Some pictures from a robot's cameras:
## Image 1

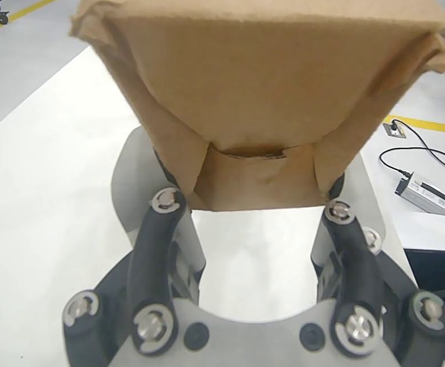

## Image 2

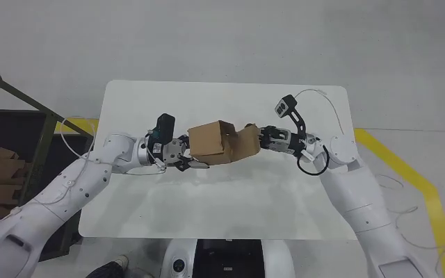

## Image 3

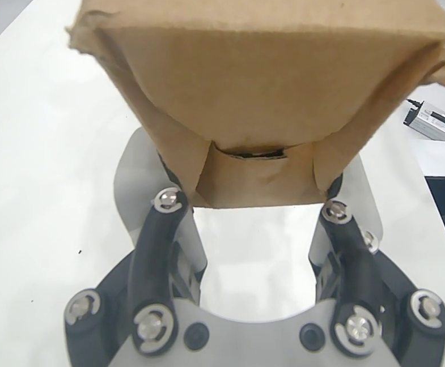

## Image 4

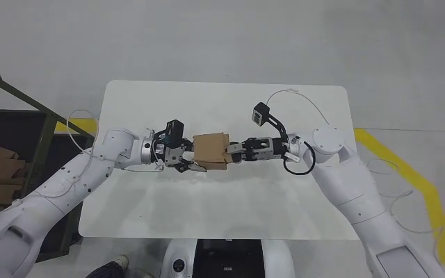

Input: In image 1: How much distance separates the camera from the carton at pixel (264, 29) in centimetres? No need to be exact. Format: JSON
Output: {"estimate_cm": 5}
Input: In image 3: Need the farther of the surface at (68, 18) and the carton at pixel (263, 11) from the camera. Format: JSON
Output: {"estimate": "surface at (68, 18)"}
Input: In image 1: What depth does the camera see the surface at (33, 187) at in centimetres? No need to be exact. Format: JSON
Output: {"estimate_cm": 36}
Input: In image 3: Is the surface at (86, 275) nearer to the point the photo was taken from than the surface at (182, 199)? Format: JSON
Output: {"estimate": false}
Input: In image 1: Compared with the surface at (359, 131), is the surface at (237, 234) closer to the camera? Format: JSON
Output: {"estimate": false}
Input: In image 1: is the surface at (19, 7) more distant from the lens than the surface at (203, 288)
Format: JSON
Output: {"estimate": true}
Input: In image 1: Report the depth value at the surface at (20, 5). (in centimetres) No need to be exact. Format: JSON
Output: {"estimate_cm": 222}
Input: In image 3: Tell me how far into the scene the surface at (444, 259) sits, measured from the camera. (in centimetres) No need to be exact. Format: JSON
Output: {"estimate_cm": 26}
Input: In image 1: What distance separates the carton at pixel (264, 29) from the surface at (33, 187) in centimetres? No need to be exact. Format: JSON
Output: {"estimate_cm": 39}
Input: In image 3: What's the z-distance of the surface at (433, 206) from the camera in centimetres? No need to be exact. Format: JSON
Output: {"estimate_cm": 30}
